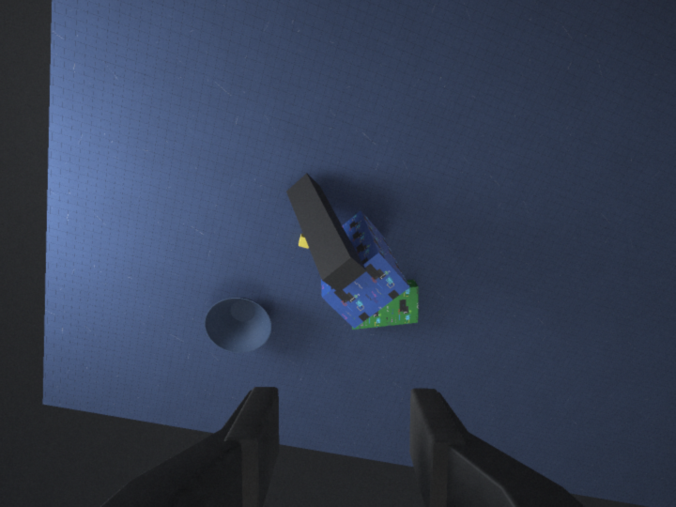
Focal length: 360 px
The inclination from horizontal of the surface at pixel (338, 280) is 22 degrees.
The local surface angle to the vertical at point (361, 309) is 90 degrees.
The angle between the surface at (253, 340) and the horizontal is 58 degrees.
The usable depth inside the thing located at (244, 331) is 2.1 inches.
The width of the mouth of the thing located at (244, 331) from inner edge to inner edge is 4.8 inches.
